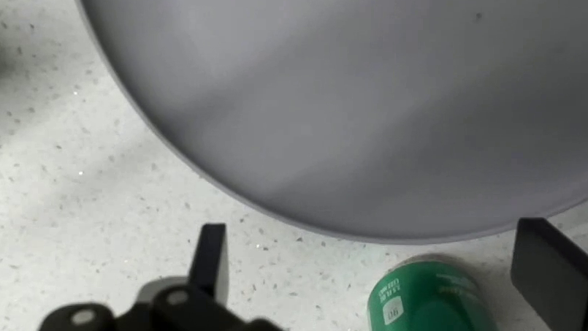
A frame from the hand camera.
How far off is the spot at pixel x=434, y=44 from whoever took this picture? ~0.219m
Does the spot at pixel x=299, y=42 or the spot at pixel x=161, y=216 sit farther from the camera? the spot at pixel x=161, y=216
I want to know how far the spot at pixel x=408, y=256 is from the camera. ~0.263m
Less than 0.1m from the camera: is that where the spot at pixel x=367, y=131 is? no
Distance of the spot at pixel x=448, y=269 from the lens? ~0.251m
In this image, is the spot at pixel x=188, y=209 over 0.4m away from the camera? no
